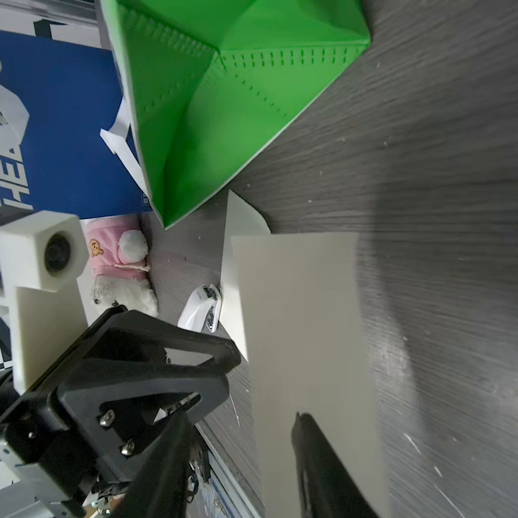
how far the green bag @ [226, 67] from gripper fingers
Measure in centimetres.
Answer: 15.8 centimeters from the fingertips.
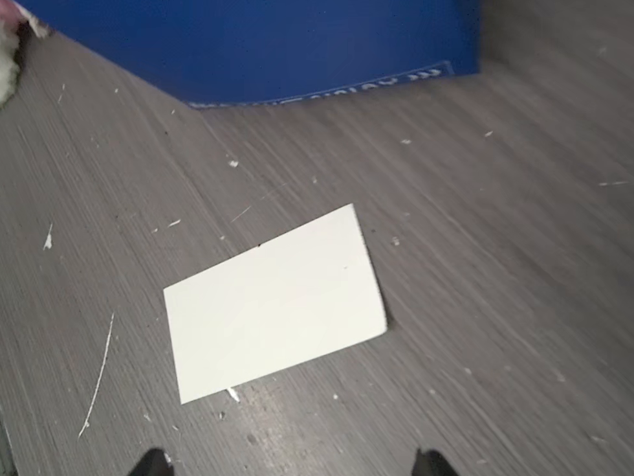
how far the plain cream paper receipt @ [286, 304] from gripper fingers
Measure in centimetres.
Answer: 15.7 centimeters from the fingertips.
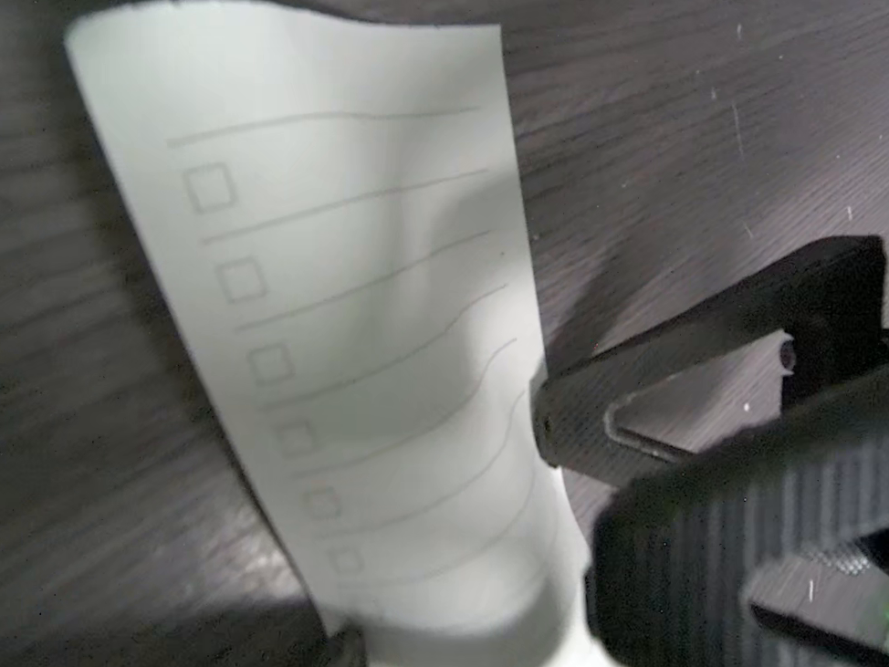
how far the receipt @ [308, 143] from gripper fingers
Measure in centimetres.
Answer: 7.8 centimeters from the fingertips.
